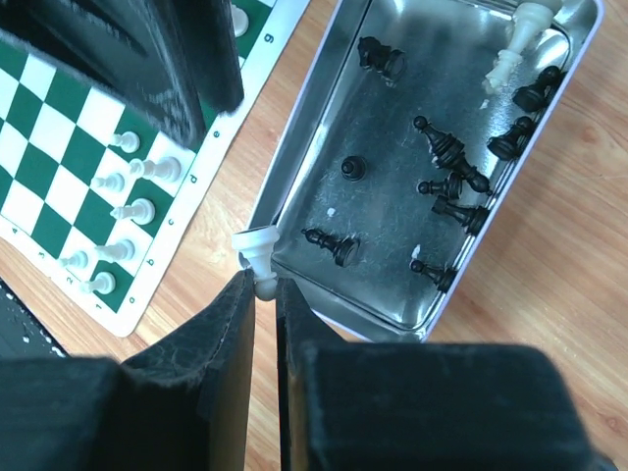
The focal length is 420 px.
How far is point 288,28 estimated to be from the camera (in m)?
0.273

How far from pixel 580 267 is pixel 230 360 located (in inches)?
8.97

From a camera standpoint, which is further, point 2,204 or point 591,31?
point 2,204

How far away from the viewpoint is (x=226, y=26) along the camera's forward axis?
0.522 ft

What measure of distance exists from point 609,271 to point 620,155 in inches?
2.44

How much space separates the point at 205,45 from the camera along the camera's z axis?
163mm

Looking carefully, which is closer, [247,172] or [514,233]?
[514,233]

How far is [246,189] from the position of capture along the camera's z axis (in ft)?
0.961

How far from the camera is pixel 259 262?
5.20 inches

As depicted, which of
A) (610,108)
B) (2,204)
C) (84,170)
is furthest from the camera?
(2,204)

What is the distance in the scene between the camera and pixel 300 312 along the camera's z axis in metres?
0.106

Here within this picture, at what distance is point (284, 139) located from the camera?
23.1cm

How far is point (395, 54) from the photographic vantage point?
0.241 meters

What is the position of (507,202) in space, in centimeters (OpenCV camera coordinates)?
(11.1, -1.9, 25.0)

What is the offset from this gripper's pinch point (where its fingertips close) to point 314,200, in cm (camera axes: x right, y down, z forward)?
(1.7, -4.0, 12.9)

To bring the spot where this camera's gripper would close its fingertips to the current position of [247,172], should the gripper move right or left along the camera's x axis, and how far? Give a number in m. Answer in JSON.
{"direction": "left", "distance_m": 0.029}

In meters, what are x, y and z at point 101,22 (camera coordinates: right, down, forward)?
(-0.067, -0.067, 0.127)

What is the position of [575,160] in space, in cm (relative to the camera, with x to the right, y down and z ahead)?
(14.2, -4.1, 23.8)

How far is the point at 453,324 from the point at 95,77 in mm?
230

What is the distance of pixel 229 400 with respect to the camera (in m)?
0.082

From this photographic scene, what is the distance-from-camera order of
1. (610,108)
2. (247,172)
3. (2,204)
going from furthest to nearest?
(2,204), (247,172), (610,108)

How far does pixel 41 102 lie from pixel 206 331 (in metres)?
0.343

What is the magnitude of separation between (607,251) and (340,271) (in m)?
0.148

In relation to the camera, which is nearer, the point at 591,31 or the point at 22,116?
the point at 591,31

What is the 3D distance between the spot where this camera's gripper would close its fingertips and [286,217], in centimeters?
13.8

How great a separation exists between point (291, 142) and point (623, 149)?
17.6 cm

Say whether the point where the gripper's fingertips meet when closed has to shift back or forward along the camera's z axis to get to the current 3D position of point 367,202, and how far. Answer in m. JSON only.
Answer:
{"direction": "forward", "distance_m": 0.120}
